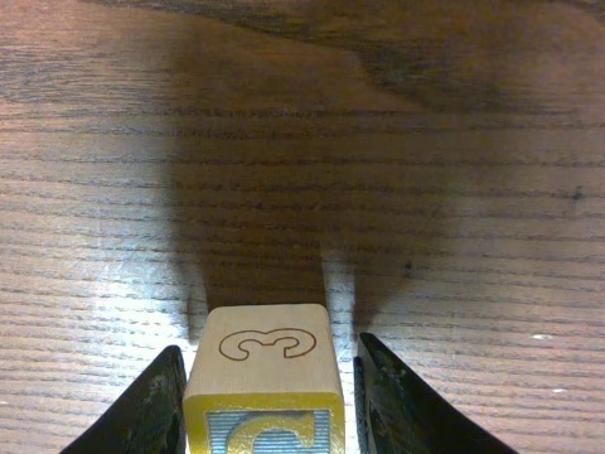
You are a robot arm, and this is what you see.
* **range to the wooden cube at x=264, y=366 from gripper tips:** 1.8 cm
